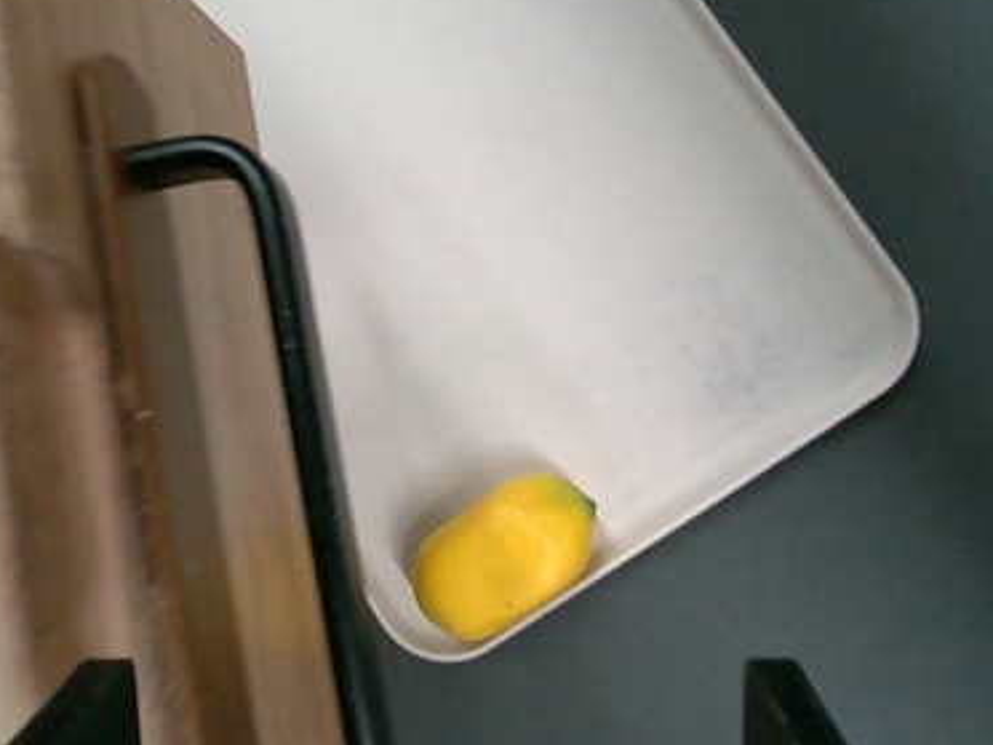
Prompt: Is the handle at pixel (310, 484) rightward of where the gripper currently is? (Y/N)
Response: N

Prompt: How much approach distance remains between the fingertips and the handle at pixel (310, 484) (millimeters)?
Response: Roughly 37 mm

